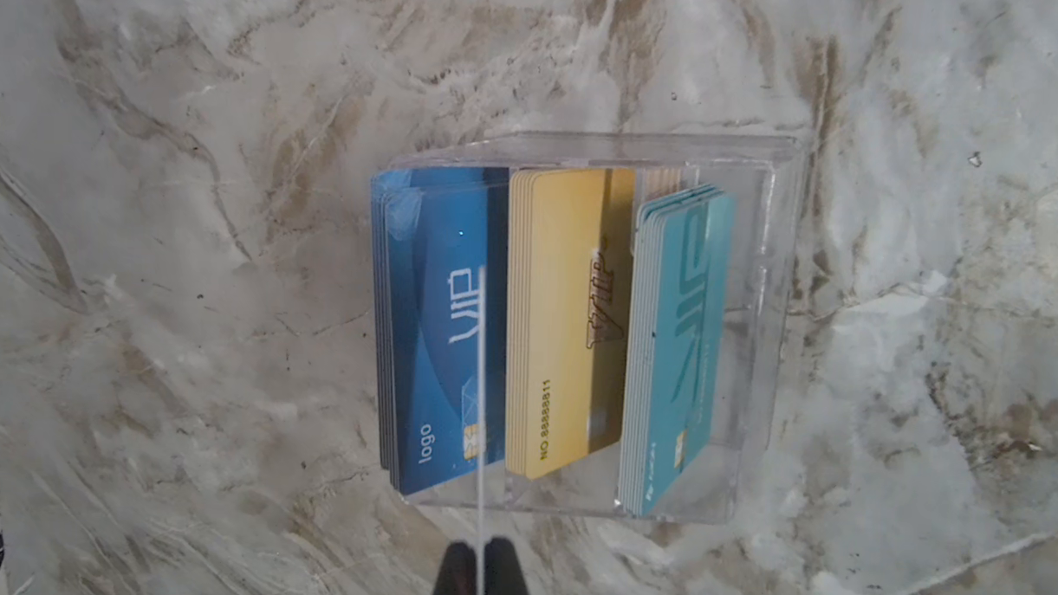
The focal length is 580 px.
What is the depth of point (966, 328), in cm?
18.7
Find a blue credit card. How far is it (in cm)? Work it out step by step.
Pixel: (438, 232)
Edges: (440, 168), (440, 482)
Apparent size = 482 - 168 = 314 px
True size ≈ 8.9 cm
Distance from the camera = focal length × true size / apparent size = 580 × 8.9 / 314 = 16.4 cm
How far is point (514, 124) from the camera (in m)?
0.21
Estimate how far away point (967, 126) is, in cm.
17.4
